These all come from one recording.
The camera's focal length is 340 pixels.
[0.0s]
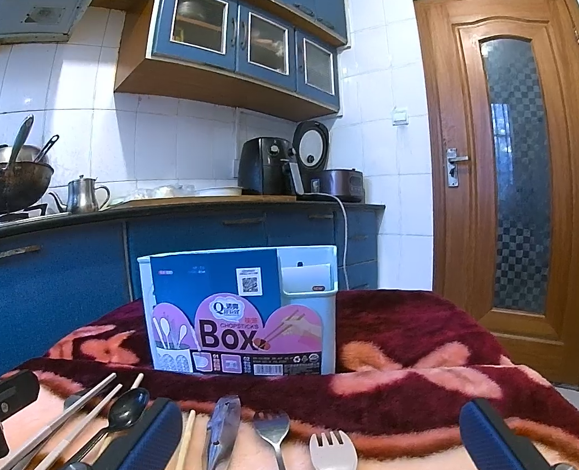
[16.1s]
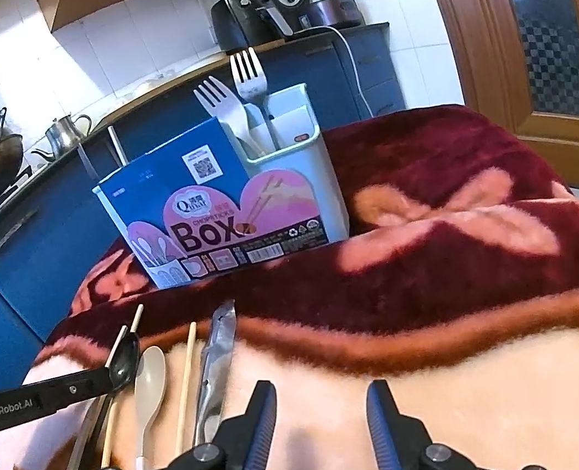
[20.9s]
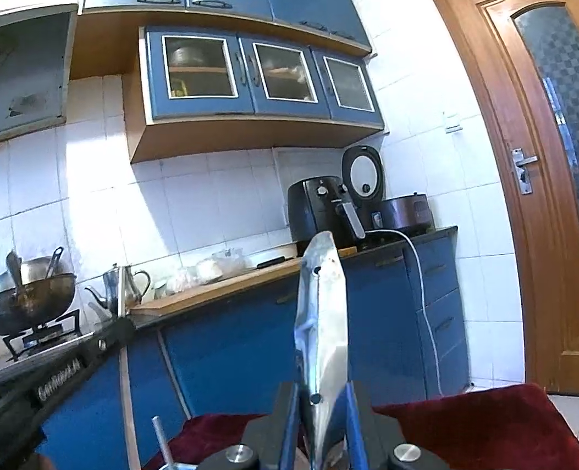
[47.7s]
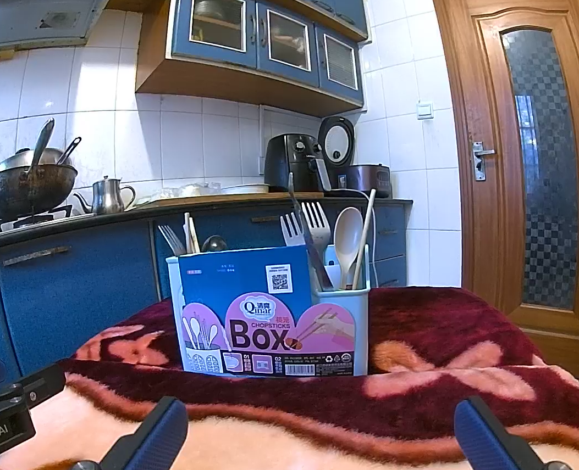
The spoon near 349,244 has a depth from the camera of 0.326 m.
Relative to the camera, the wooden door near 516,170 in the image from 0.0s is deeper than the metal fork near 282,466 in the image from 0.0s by 1.047 m.
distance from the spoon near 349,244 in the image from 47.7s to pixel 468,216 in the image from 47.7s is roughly 1.286 m
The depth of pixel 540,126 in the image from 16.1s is 1.050 m.
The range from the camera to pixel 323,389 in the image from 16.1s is 0.141 m.
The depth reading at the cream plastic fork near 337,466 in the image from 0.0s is 0.146 m.
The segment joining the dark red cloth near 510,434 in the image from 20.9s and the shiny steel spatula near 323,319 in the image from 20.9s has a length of 0.326 m.
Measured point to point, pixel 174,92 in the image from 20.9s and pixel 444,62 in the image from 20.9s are 1.104 m apart.
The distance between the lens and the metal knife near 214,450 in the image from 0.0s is 0.167 m.
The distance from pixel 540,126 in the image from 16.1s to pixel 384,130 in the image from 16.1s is 1.126 m.
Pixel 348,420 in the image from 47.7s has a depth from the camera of 0.201 m.
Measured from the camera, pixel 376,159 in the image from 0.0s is 1.656 m away.
